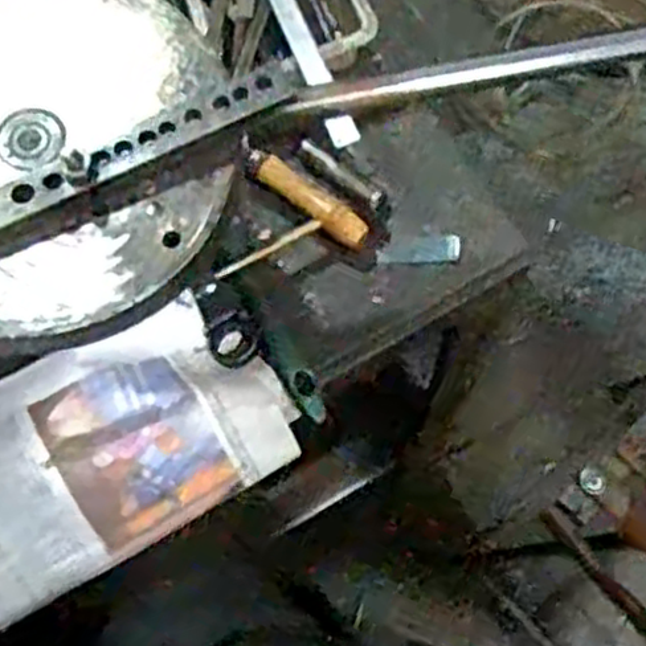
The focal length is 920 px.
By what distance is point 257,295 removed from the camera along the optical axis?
54.4 centimetres

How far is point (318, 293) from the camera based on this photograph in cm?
54.9

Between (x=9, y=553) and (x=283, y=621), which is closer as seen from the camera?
(x=9, y=553)

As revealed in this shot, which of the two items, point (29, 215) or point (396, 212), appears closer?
point (29, 215)

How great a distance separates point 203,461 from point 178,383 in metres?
0.045

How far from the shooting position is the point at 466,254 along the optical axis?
1.848 ft

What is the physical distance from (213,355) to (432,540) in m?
0.194

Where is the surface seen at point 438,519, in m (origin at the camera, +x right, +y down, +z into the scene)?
(0.077, 0.130, 0.601)

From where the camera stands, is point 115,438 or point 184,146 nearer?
point 184,146

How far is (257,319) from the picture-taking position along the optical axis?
0.543 metres

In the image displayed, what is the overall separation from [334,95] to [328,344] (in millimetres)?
158

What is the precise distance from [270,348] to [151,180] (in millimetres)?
154

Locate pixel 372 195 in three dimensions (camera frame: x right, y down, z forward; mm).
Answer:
(31, -78, 563)

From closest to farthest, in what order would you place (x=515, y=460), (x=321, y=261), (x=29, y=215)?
1. (x=29, y=215)
2. (x=321, y=261)
3. (x=515, y=460)

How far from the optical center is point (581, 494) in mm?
591

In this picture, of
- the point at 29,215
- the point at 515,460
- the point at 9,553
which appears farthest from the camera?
the point at 515,460

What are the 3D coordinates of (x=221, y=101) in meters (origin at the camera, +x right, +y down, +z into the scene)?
(-0.046, -0.100, 0.420)

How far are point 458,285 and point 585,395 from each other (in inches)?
4.92

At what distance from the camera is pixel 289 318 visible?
0.546 meters

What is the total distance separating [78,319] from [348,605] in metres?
0.285

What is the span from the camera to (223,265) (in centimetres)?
54.1

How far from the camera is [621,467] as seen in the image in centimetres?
59.3

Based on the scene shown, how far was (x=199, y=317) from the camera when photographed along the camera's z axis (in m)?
0.537
